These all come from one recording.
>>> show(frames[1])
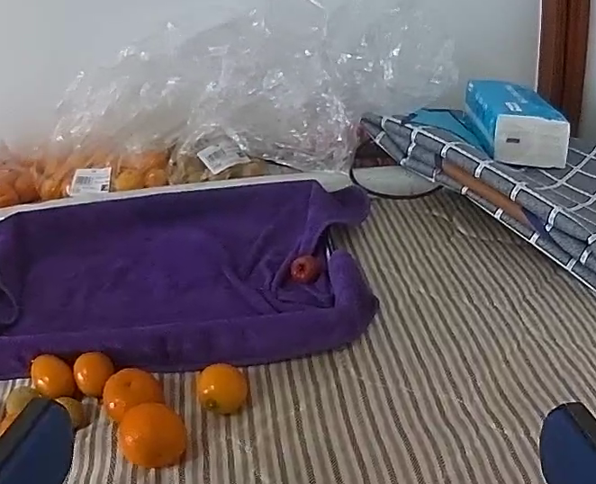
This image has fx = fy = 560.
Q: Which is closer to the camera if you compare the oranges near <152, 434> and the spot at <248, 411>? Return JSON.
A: {"answer": "oranges near <152, 434>"}
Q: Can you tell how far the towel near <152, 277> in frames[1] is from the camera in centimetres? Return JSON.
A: {"answer_cm": 49.1}
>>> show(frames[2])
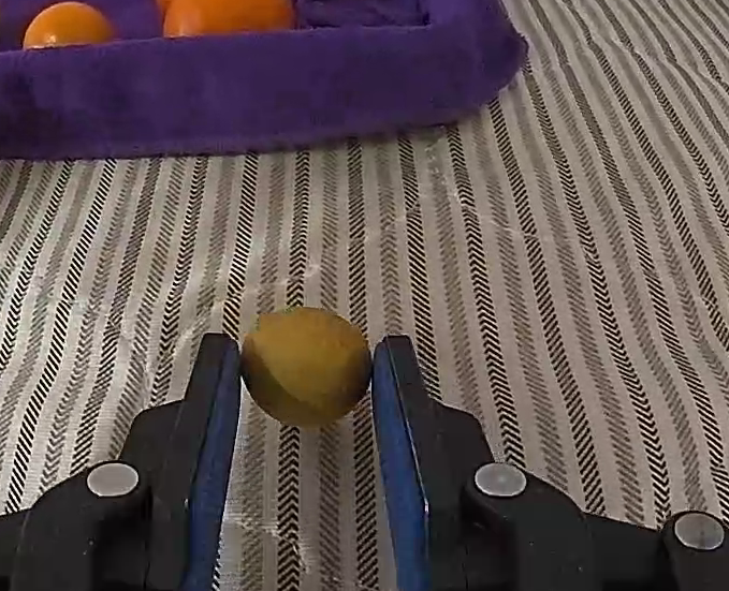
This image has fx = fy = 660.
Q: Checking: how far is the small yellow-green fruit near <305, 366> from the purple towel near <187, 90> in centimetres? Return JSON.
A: {"answer_cm": 10.6}
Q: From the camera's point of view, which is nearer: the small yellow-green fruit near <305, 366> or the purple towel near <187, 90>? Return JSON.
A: {"answer": "small yellow-green fruit"}
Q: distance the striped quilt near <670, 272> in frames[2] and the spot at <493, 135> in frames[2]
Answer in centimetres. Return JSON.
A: {"answer_cm": 7.2}
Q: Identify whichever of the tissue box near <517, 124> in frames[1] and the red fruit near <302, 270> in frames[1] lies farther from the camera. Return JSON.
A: {"answer": "tissue box"}
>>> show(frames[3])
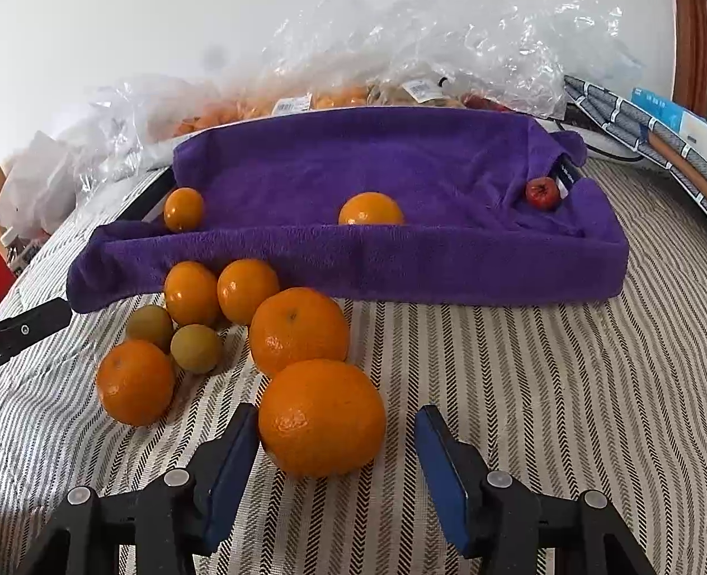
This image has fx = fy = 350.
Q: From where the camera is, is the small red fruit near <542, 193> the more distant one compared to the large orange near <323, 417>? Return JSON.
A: {"answer": true}
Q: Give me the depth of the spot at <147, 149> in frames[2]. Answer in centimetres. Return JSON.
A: {"answer_cm": 19.9}
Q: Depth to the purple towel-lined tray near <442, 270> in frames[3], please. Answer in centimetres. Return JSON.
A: {"answer_cm": 15.3}
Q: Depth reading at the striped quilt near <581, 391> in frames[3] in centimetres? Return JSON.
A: {"answer_cm": 12.1}
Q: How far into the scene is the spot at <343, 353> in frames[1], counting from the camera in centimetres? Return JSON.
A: {"answer_cm": 40.8}
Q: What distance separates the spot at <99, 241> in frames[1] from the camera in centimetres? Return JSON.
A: {"answer_cm": 54.4}
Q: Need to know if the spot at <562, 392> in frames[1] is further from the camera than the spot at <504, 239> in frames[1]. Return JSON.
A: {"answer": false}
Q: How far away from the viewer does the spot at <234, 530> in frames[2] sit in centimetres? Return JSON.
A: {"answer_cm": 13.3}
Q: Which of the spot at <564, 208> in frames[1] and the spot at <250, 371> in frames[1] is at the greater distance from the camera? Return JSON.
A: {"answer": "spot at <564, 208> in frames[1]"}
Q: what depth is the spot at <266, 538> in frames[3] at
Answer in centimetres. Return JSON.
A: {"answer_cm": 9.4}
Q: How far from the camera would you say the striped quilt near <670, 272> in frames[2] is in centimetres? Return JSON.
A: {"answer_cm": 17.0}
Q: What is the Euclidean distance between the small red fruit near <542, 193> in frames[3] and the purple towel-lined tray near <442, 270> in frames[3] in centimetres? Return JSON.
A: {"answer_cm": 10.5}
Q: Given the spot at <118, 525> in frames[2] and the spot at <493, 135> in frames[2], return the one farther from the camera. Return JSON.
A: {"answer": "spot at <493, 135> in frames[2]"}
